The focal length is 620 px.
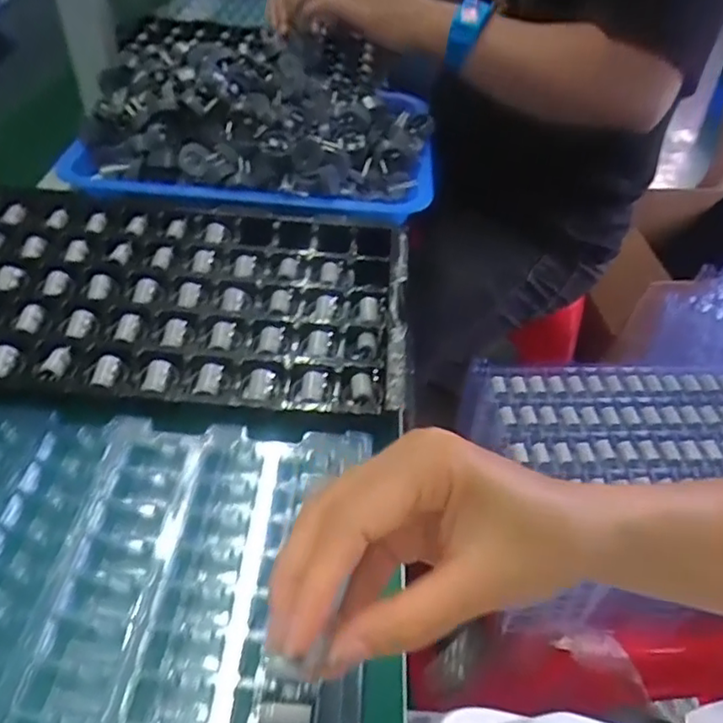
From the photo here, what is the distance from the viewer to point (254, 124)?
54.1 centimetres

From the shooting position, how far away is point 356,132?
0.573 meters

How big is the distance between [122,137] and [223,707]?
0.476 meters

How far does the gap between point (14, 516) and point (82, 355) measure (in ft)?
0.388

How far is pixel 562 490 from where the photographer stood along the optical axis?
0.239 meters

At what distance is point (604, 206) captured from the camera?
2.557 feet

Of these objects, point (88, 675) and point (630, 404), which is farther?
point (630, 404)

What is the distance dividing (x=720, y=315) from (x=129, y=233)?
2.402 feet

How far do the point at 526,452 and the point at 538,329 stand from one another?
0.583 m

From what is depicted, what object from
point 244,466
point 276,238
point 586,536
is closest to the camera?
point 586,536

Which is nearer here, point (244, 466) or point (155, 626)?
point (155, 626)

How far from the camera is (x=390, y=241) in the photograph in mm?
498

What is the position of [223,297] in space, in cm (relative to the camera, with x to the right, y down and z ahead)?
(-9.8, -4.6, 44.5)

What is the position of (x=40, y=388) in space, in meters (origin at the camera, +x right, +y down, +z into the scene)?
(-0.188, 0.016, 0.365)

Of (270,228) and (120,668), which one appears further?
(270,228)

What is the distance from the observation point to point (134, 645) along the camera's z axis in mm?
273

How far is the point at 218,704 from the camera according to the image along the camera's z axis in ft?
0.837

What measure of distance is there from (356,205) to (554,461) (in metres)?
0.287

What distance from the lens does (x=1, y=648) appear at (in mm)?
270

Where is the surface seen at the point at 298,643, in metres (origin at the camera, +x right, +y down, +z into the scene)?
(-0.019, 0.085, 0.189)

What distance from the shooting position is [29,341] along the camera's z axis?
0.398m

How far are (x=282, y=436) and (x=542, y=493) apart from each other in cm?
16.9

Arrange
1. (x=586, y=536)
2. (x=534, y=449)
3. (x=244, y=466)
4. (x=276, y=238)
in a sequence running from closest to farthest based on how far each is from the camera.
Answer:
(x=586, y=536)
(x=244, y=466)
(x=276, y=238)
(x=534, y=449)
